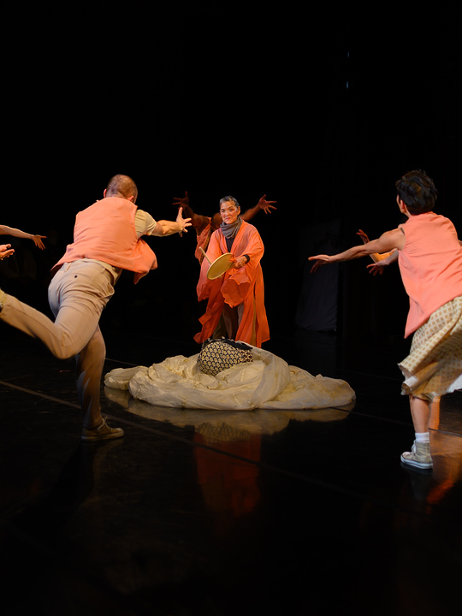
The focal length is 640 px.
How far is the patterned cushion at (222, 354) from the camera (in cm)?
455.9
